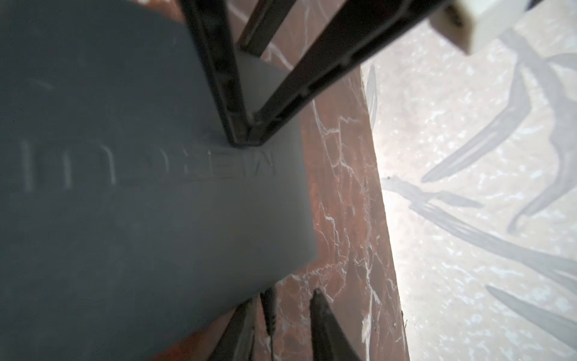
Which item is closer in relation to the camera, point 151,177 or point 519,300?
point 151,177

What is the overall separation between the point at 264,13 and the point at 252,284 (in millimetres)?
109

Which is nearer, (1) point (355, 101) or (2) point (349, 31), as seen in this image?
(2) point (349, 31)

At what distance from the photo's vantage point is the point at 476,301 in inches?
9.92

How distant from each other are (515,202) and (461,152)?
0.071 metres

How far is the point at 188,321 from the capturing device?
0.208 feet

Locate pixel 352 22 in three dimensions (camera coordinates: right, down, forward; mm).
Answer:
(18, -39, 53)

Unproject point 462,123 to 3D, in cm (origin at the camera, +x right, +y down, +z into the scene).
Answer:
(21.7, -6.6, 24.2)

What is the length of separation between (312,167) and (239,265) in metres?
0.106

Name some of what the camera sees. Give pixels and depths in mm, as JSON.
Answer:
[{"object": "thin black plug", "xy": [268, 307], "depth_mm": 98}]

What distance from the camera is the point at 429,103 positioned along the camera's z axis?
0.854 feet

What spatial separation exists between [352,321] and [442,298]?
182mm

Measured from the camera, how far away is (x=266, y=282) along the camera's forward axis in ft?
0.286

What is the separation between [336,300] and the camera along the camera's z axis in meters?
0.168

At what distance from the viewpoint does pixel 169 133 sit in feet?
0.220

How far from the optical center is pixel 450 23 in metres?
0.089

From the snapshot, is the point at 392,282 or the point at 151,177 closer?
the point at 151,177

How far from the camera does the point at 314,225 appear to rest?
6.28 inches
